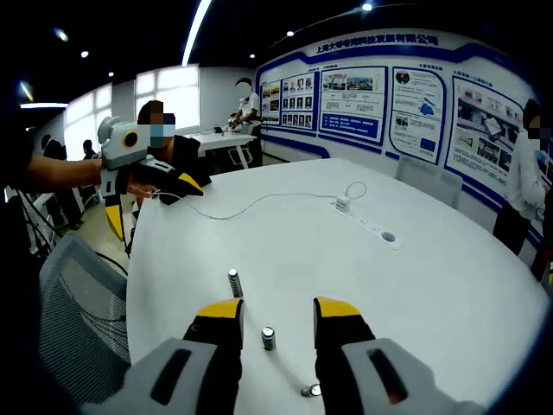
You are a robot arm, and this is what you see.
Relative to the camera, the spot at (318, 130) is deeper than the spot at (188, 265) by 241cm.
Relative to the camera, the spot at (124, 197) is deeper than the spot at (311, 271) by 210cm.
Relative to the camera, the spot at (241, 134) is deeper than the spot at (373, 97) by 76cm.
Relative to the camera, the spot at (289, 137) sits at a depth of 343cm.
